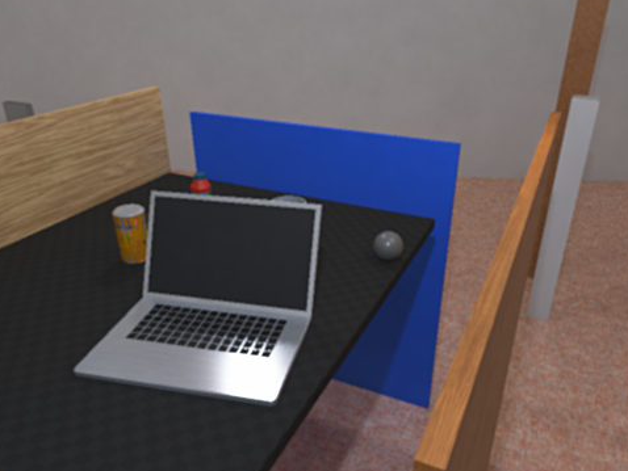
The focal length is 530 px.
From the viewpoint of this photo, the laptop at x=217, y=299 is 1021 mm away.
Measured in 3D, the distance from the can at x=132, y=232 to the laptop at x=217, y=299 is 285 mm.
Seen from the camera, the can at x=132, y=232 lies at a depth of 1163 mm.
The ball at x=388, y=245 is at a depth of 1162 mm.
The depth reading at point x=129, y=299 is 1066 mm.
